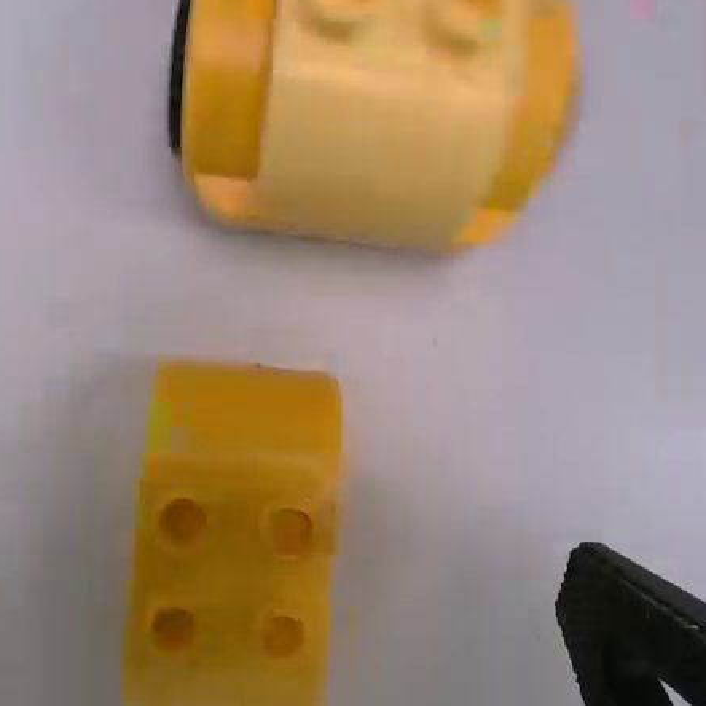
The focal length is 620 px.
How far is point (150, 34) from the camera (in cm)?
11.7
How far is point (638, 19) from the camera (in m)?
0.12
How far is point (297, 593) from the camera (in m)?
0.10
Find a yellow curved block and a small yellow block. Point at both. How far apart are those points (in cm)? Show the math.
Yellow curved block: pixel (400, 118), depth ~ 8.1 cm
Small yellow block: pixel (227, 620), depth ~ 9.6 cm
Gap across the image ~ 7.6 cm
Depth gap = 9.6 - 8.1 = 1.5 cm
Distance = sqrt(gap across the image**2 + depth gap**2) = sqrt(7.6**2 + 1.5**2) = 7.7 cm
